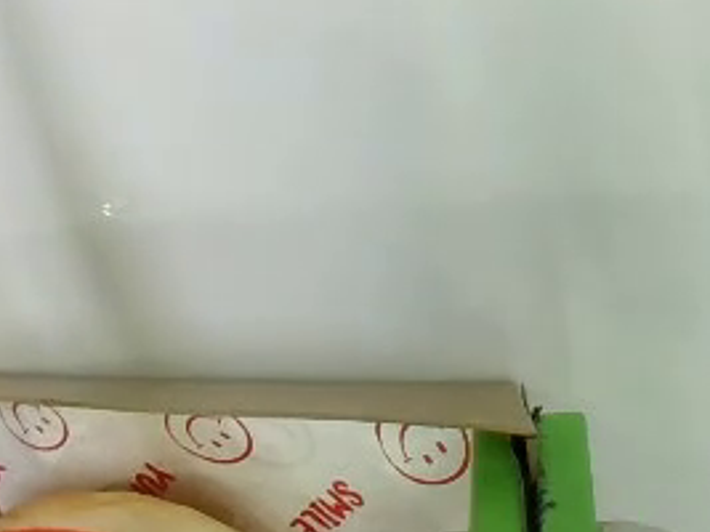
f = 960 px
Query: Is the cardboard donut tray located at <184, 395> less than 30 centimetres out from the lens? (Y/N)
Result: Y
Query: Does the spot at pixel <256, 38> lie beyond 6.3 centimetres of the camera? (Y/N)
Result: Y
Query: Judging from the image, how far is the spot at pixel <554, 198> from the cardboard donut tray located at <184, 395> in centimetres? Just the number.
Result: 7.5
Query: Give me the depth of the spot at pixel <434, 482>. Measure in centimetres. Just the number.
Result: 15.8
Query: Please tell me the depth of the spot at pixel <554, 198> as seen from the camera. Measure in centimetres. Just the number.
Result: 15.0
